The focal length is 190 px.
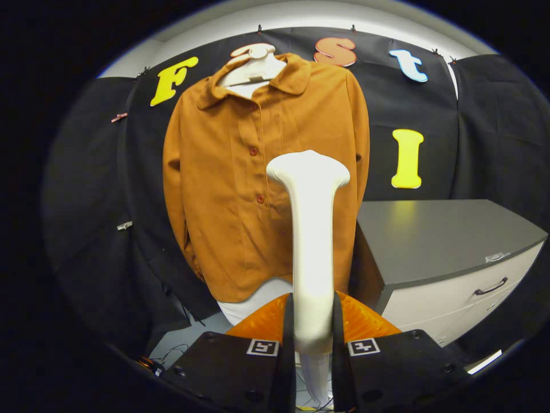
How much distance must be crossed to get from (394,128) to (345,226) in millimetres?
639

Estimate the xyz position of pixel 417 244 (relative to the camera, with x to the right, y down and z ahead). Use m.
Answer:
(0.205, 0.063, 0.210)

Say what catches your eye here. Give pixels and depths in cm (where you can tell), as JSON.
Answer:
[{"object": "white dress form", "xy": [252, 64]}, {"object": "orange-brown button-up shirt", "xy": [231, 184], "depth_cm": 34.6}, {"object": "tall white plastic garment steamer", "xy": [309, 240], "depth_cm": 12.7}]

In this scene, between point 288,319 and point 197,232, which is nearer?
point 288,319

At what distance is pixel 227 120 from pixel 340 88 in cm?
22.2

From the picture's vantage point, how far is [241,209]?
355 mm

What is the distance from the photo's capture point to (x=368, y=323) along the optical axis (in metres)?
0.08

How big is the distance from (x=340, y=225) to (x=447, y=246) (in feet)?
0.63

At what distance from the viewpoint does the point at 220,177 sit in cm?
34.6

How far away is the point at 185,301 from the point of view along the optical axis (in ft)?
3.84

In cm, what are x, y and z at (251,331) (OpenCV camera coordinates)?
(-1.8, 7.7, 8.1)

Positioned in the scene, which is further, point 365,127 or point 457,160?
point 457,160

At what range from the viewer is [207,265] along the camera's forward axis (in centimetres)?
39.4

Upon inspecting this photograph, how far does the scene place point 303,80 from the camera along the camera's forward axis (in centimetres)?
27.3

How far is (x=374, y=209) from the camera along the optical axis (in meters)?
0.37

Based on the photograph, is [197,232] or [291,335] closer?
[291,335]

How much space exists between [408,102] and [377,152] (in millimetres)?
335

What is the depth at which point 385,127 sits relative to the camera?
623mm
